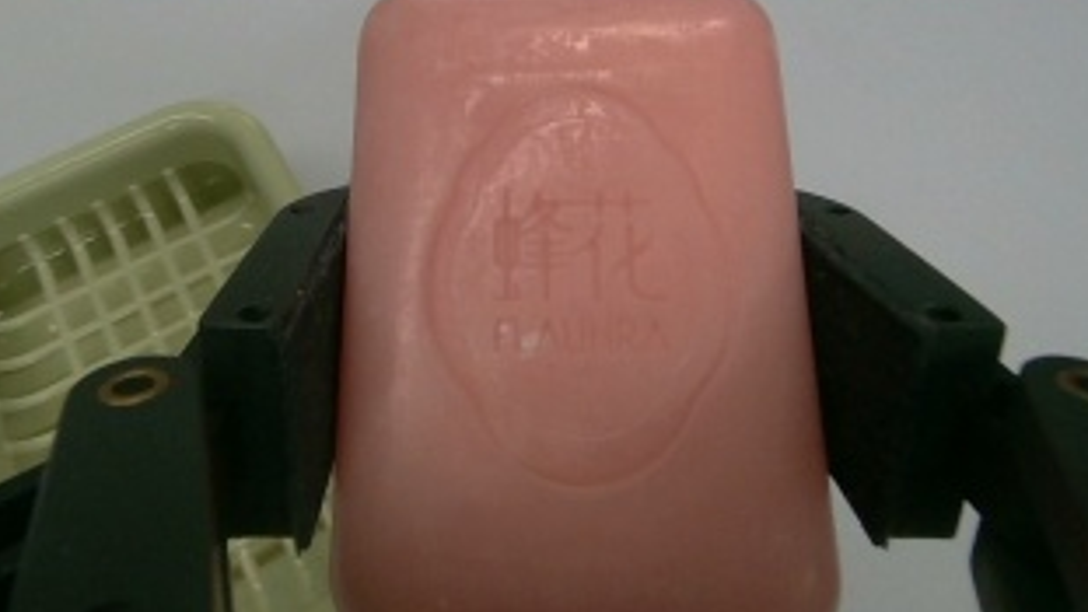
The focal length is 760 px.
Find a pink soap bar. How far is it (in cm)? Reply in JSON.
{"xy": [578, 452], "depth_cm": 6.9}
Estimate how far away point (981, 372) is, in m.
0.07
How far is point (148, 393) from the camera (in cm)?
6.4
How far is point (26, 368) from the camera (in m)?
0.17
